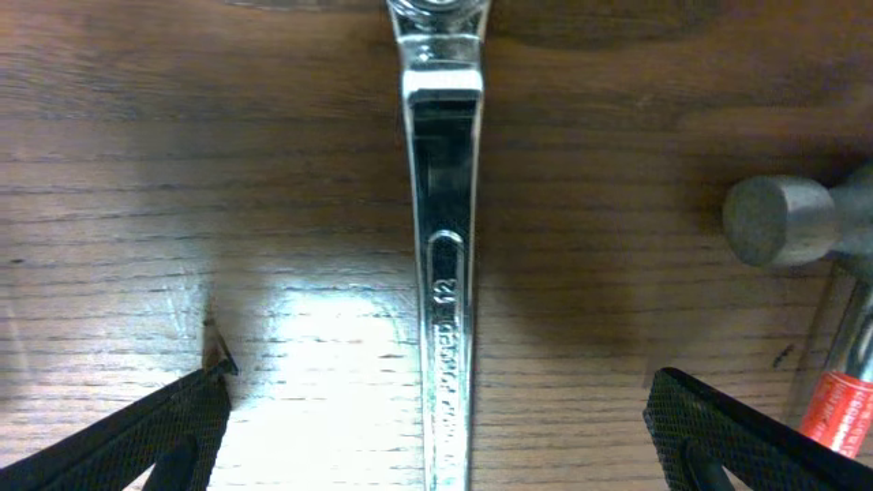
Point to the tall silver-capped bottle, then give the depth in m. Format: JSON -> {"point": null, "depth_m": null}
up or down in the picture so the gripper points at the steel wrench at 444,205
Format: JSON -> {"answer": "up"}
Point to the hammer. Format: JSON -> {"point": [783, 224]}
